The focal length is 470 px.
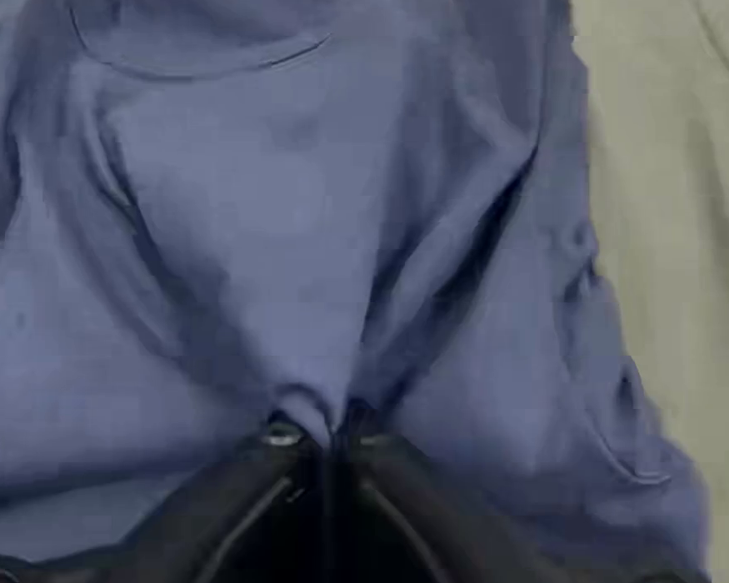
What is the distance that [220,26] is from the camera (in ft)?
0.58

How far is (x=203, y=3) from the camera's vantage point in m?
0.17

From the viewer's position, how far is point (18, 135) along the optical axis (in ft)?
0.50

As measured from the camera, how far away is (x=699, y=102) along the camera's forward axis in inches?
7.84

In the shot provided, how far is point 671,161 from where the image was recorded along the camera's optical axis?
0.18 meters

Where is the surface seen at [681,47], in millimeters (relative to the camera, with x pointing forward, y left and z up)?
(225, -203, 139)

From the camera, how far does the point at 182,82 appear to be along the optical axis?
16.4cm

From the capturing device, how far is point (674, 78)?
0.680 ft

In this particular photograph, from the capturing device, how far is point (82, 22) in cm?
16.8

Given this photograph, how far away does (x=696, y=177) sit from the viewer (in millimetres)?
179

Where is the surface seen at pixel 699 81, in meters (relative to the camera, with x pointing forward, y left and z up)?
(0.210, -0.196, 0.108)
